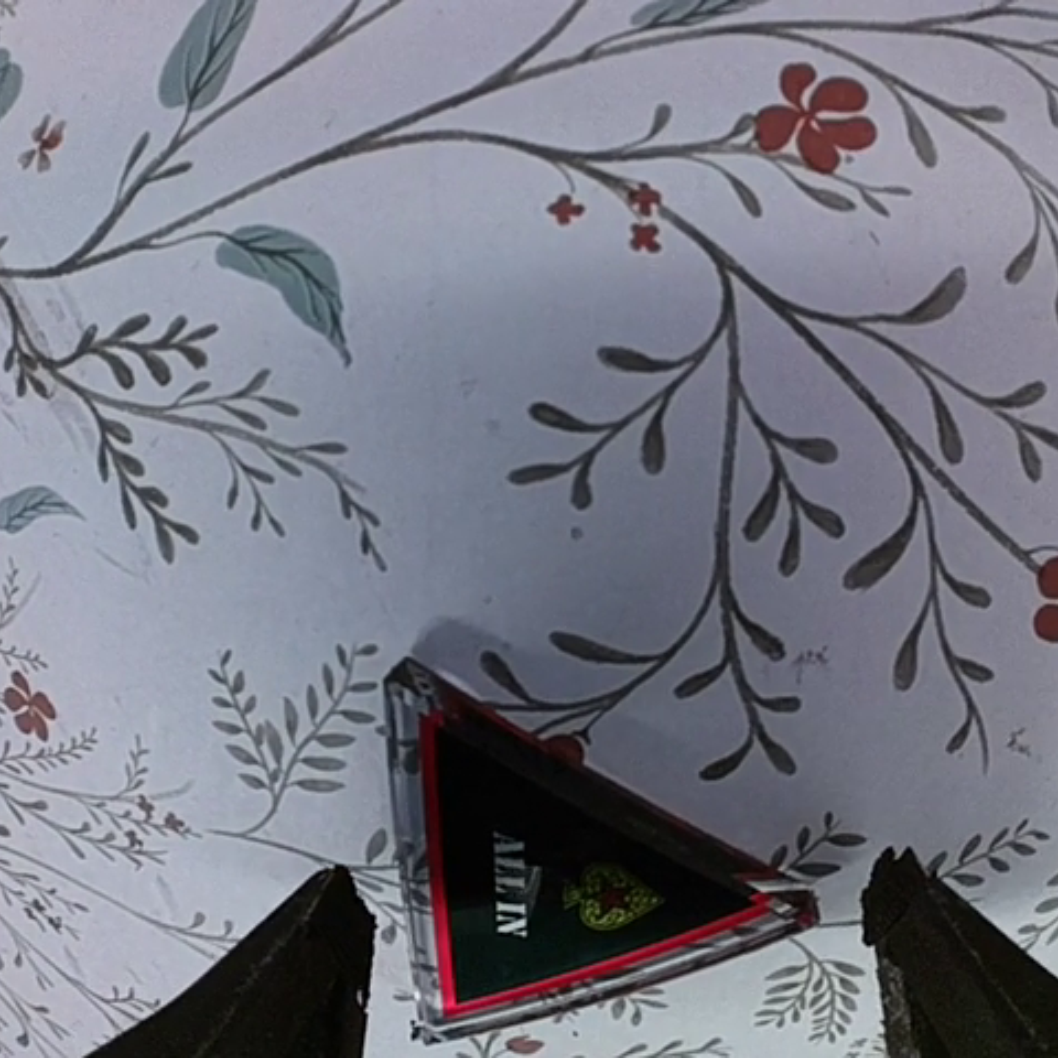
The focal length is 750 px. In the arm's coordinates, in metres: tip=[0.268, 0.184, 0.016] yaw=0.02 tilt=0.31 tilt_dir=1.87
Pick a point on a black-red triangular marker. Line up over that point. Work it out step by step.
Black-red triangular marker: at (558, 893)
Where the gripper would land: (618, 885)
Error right in the image ≈ -0.009 m
Error up in the image ≈ -0.003 m
Image right, in the arm's axes = (cos(yaw), sin(yaw)) = (cos(0.02), sin(0.02)) = (1.000, 0.020)
Image up, in the arm's axes = (-sin(yaw), cos(yaw)) = (-0.020, 1.000)
Move = error right * image right + error up * image up = -0.009 * (1.000, 0.020) + (-0.003) * (-0.020, 1.000) = (-0.009, -0.003) m
Target = tip + move = (0.268, 0.184) + (-0.009, -0.003) = (0.259, 0.181) m
Length of the move = sqrt((-0.009)^2 + (-0.003)^2) = 0.009 m
Lined up already (within 0.02 m)? 0.009 < 0.02, so yes
